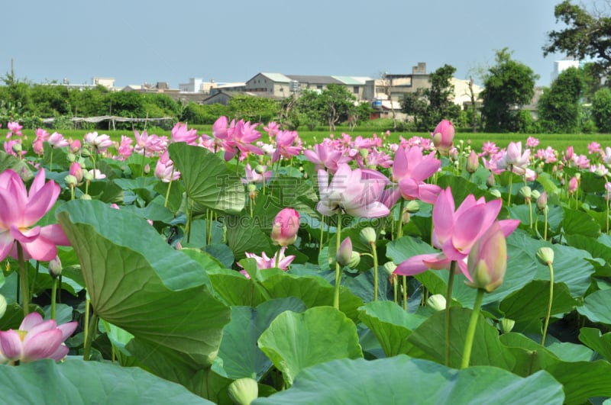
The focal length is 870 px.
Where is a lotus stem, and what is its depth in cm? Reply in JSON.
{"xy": [447, 310], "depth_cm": 154.2}
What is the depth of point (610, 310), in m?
2.310
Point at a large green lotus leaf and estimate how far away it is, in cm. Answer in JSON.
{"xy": [143, 281], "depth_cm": 147.4}
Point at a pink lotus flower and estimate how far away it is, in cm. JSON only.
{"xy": [456, 233], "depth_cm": 152.9}
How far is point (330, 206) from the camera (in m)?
2.242
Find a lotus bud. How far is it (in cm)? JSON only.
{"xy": [488, 260], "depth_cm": 138.6}
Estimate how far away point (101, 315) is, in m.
1.584
